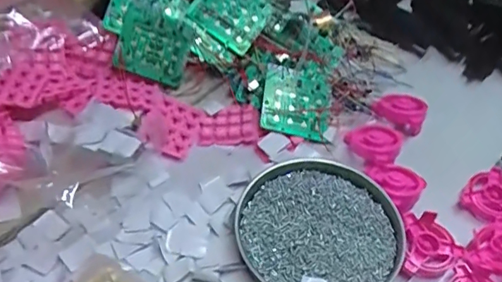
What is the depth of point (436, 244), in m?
0.394
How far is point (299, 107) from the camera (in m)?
0.492
